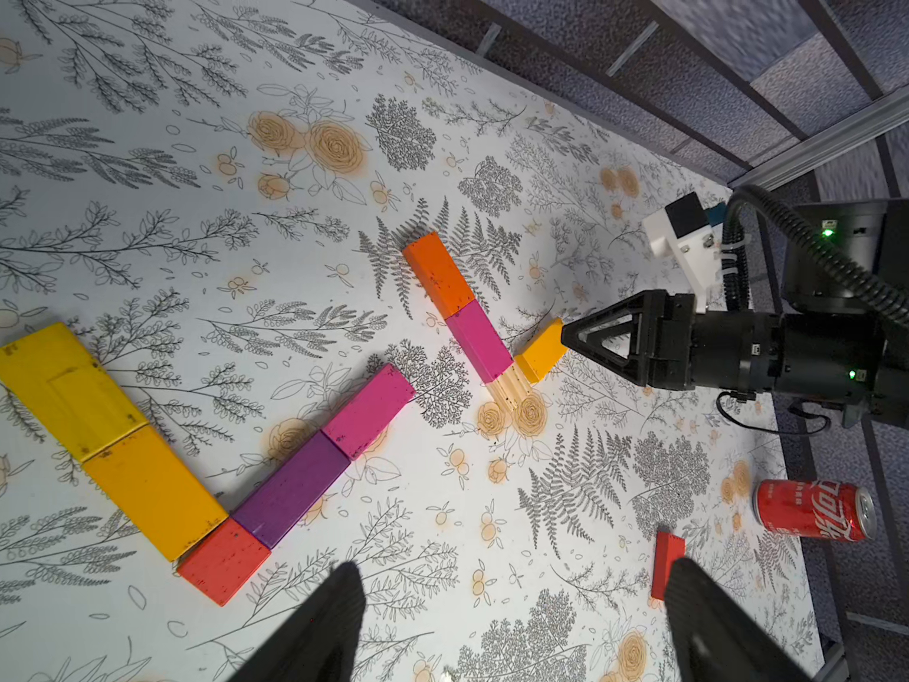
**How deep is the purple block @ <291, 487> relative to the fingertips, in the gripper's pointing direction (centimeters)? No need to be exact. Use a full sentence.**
Along the tool axis, the purple block @ <291, 487> sits beyond the tool tip by 11 cm.

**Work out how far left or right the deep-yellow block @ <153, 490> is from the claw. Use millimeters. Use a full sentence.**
The left/right gap between the gripper fingers and the deep-yellow block @ <153, 490> measures 179 mm left.

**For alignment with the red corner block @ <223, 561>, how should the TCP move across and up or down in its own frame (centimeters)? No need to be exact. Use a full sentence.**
The alignment correction needed for the red corner block @ <223, 561> in the end effector's frame is 15 cm left and 10 cm down.

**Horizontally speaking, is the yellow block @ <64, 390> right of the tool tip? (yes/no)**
no

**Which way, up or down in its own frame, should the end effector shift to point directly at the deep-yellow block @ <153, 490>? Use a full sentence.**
In gripper coordinates, pointing straight at the deep-yellow block @ <153, 490> requires the gripper to move down.

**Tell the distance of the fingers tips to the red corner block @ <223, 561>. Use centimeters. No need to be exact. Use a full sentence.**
The Euclidean distance from the gripper fingertips to the red corner block @ <223, 561> is 20 cm.

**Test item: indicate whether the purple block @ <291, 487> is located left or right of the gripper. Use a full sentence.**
Compared with the jaws, the purple block @ <291, 487> is off to the left.

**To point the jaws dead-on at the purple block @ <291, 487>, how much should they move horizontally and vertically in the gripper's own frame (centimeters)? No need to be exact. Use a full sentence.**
In the gripper frame, pointing the fingers straight at the purple block @ <291, 487> calls for a shift of 13 cm left and 8 cm down.

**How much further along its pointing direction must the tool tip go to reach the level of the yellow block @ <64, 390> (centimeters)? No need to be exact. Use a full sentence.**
The approach-axis offset between the TCP and the yellow block @ <64, 390> is 10 cm.

